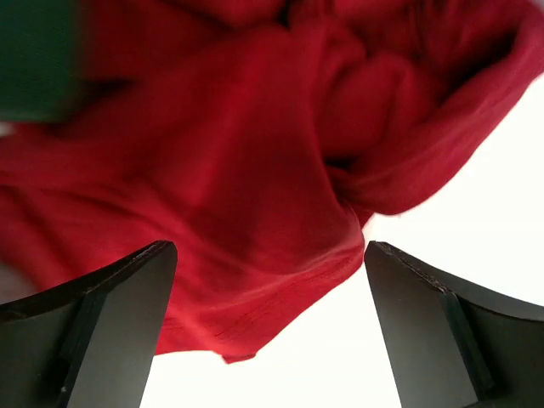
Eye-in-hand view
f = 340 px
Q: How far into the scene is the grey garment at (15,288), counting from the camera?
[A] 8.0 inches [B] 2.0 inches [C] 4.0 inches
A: [A] 8.0 inches
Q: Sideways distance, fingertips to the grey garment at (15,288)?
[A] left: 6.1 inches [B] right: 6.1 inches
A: [A] left: 6.1 inches
